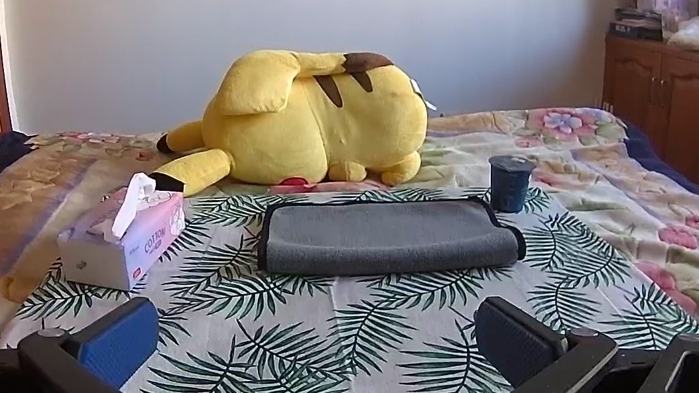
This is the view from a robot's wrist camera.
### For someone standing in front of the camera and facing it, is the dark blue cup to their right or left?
left

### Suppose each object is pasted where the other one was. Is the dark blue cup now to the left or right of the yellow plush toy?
left

